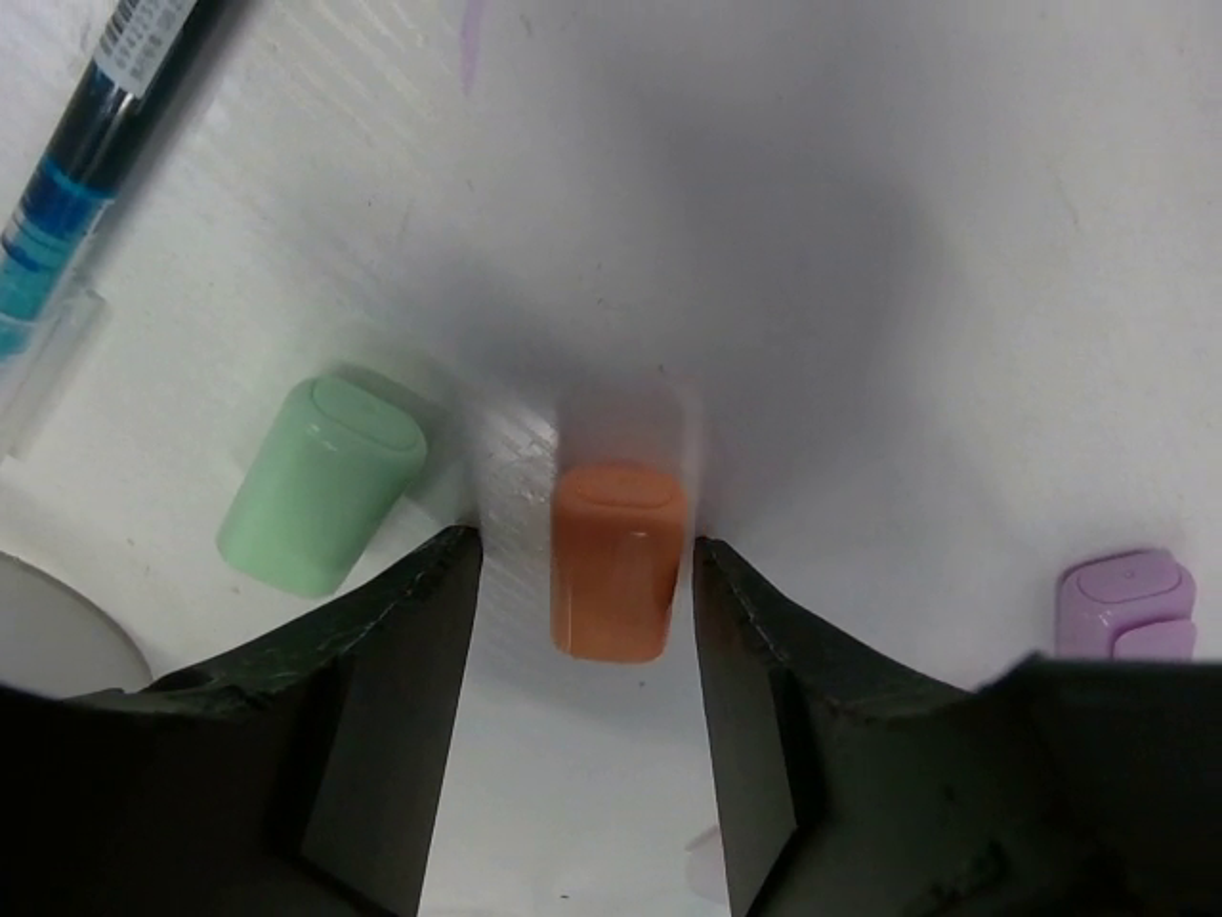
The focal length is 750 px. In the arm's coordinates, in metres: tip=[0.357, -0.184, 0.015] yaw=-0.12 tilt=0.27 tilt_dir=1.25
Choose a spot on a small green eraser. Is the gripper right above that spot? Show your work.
Small green eraser: pixel (340, 453)
Where the gripper would land: (580, 549)
Gap right in the image ≈ -0.038 m
Gap up in the image ≈ 0.032 m
Image right, in the arm's axes = (cos(yaw), sin(yaw)) = (cos(-0.12), sin(-0.12)) = (0.993, -0.120)
Image up, in the arm's axes = (-sin(yaw), cos(yaw)) = (0.120, 0.993)
Move = gap right × image right + gap up × image up = -0.038 × (0.993, -0.120) + 0.032 × (0.120, 0.993) = (-0.034, 0.036) m
New position = tip + move = (0.357, -0.184) + (-0.034, 0.036) = (0.323, -0.148) m
Distance to move = √((-0.034)² + 0.036²) = 0.050 m
Lined up (within 0.02 m)? 0.050 ≥ 0.02, so no
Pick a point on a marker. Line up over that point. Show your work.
Marker: pixel (149, 42)
Where the gripper would land: (580, 549)
Gap right in the image ≈ -0.052 m
Gap up in the image ≈ 0.089 m
Image right, in the arm's axes = (cos(yaw), sin(yaw)) = (cos(-0.12), sin(-0.12)) = (0.993, -0.120)
Image up, in the arm's axes = (-sin(yaw), cos(yaw)) = (0.120, 0.993)
Move = gap right × image right + gap up × image up = -0.052 × (0.993, -0.120) + 0.089 × (0.120, 0.993) = (-0.041, 0.095) m
New position = tip + move = (0.357, -0.184) + (-0.041, 0.095) = (0.316, -0.089) m
Distance to move = √((-0.041)² + 0.095²) = 0.103 m
Lined up before the move (within 0.02 m)? 0.103 ≥ 0.02, so no
